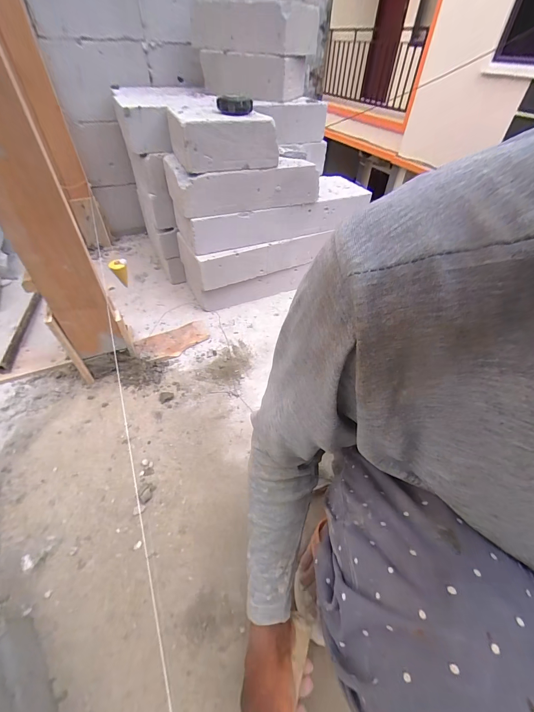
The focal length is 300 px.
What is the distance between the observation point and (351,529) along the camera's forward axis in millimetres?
229

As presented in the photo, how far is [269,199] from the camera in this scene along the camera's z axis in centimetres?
83.8

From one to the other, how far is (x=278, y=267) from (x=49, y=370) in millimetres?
731

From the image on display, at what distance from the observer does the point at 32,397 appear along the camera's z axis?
29.37 inches

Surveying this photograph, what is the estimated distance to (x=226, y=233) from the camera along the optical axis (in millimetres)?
846

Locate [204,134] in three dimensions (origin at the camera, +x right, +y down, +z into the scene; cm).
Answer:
(-14.0, -49.4, 66.4)

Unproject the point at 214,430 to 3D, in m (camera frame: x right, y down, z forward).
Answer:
(-0.121, 0.172, 0.697)

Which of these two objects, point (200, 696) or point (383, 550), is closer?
point (383, 550)

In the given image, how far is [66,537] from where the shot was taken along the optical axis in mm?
540

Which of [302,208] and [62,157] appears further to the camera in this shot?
[62,157]

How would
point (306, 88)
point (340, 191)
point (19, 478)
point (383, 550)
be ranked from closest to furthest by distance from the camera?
1. point (383, 550)
2. point (19, 478)
3. point (340, 191)
4. point (306, 88)

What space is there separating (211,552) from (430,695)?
47.1 centimetres

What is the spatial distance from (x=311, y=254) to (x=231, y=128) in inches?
17.82

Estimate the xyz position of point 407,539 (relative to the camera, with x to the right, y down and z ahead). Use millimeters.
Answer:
(88, 114, 188)

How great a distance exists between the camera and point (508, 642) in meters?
0.142

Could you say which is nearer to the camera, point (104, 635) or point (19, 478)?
point (104, 635)

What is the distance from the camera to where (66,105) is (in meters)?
1.159

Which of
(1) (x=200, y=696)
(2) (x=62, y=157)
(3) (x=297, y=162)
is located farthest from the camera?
(2) (x=62, y=157)

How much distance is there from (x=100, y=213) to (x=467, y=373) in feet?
4.874

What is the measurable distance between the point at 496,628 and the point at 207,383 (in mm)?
704

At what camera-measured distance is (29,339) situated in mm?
889

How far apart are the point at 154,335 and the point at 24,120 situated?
0.538 meters

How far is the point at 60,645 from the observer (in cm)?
44.8
